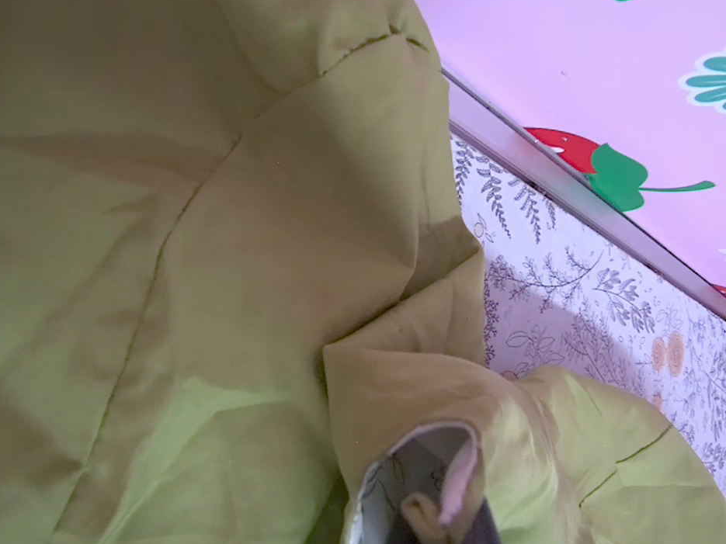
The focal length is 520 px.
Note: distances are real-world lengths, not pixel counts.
Q: Can you measure point (330, 1) to point (31, 359)? A rough figure will do.
A: 109 millimeters
Q: hey which is further back, point (665, 508) or point (31, 359)
A: point (665, 508)
Q: Next: point (330, 1) or point (523, 233), which is closer to the camera?
A: point (330, 1)
Q: I'm trying to figure out if point (42, 156) or point (483, 156) is closer to the camera. Which?
A: point (42, 156)
Q: Find the distance between point (221, 422) and the camera. A rough figure will do.
A: 149 millimeters
Q: distance between point (221, 422) and point (665, 508)? A rough figure will do.
A: 270 millimeters
